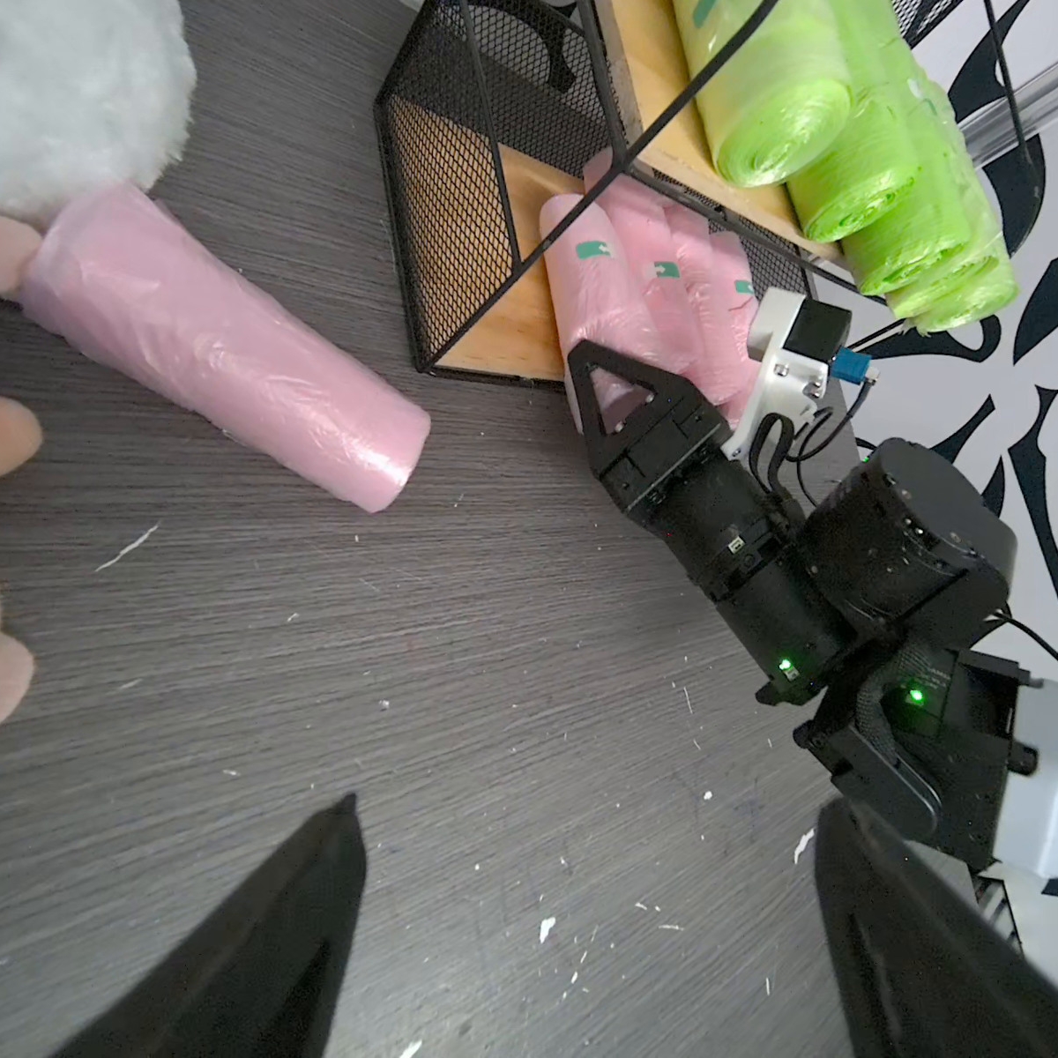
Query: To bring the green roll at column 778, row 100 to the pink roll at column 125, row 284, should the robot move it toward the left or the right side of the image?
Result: Left.
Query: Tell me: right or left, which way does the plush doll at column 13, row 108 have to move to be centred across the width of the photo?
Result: Right.
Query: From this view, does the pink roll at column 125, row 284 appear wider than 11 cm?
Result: No.
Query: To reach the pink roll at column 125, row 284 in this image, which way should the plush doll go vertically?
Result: Down.
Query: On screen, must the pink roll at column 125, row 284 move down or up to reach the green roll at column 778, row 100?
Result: Up.
